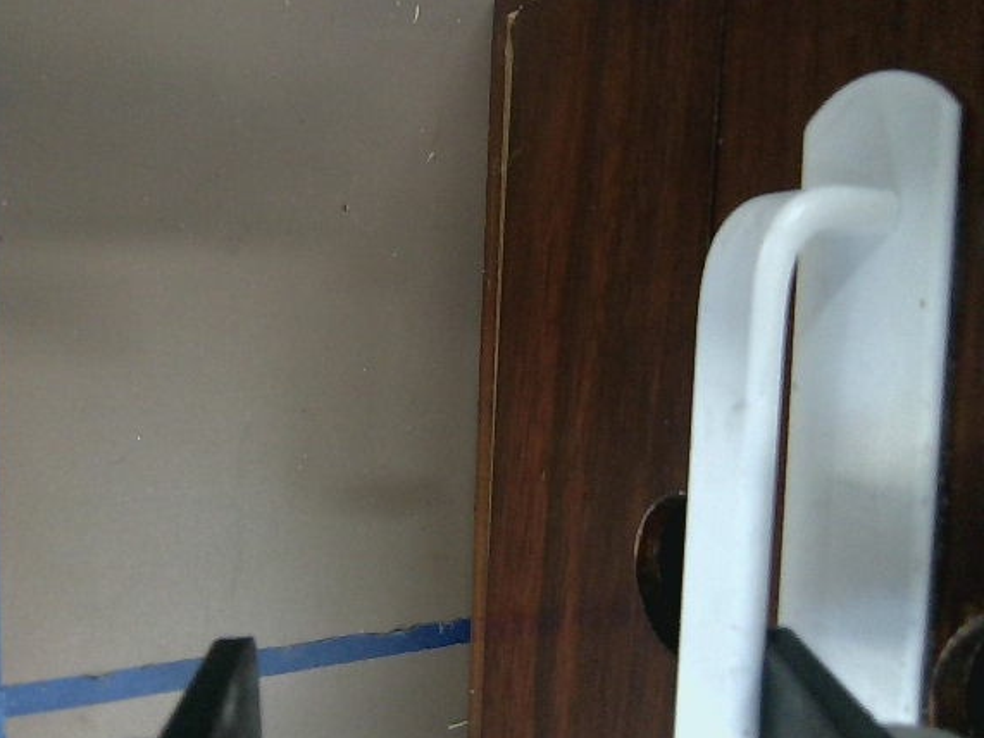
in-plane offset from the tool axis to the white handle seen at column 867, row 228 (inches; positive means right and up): (2, 3)
